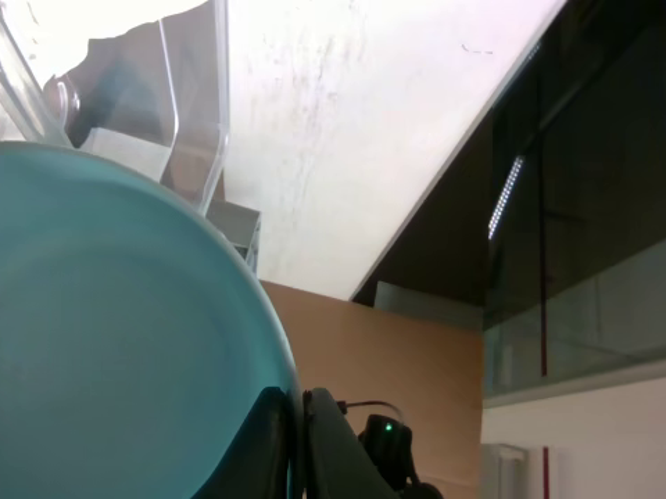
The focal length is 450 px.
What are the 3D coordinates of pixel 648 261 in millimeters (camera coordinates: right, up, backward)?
(931, -35, -1407)

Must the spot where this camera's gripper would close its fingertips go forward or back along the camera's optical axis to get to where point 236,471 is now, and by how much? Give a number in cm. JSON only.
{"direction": "back", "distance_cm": 3.6}

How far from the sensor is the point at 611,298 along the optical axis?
5.322ft

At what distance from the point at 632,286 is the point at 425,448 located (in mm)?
867

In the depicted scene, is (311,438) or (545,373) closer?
(311,438)

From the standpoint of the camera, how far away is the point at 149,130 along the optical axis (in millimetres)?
273

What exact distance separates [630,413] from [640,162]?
3.166ft

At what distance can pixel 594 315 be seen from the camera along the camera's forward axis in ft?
5.64

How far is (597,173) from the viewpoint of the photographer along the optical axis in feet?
4.71

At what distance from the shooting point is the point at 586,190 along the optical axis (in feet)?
4.92

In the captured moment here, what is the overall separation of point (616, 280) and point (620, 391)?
0.45 metres

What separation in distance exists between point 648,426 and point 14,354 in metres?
2.04

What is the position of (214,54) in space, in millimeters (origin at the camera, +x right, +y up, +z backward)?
(-60, 99, -224)

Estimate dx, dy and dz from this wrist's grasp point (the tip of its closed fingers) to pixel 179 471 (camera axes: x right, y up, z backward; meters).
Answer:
(-0.037, -0.032, -0.034)

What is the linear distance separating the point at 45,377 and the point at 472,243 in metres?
1.18

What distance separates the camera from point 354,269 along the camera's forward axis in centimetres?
112.9

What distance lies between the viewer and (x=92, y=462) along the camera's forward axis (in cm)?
12.8

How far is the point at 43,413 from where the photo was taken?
12.6cm

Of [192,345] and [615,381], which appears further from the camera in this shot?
[615,381]

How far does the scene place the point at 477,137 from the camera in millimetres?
664

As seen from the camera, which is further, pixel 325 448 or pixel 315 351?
pixel 315 351

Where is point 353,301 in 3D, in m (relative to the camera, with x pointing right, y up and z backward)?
(0.055, -0.153, -1.337)

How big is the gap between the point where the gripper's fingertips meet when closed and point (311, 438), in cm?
2.5

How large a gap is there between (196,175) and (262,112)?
428 millimetres

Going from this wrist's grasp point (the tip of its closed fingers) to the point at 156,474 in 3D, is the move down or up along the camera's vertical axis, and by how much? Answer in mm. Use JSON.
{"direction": "down", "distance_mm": 33}

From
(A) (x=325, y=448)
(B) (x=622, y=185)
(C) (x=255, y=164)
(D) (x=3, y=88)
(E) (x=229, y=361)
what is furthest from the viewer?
(B) (x=622, y=185)

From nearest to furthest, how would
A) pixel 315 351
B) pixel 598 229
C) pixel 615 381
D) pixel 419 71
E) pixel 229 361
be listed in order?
pixel 229 361 < pixel 419 71 < pixel 315 351 < pixel 598 229 < pixel 615 381
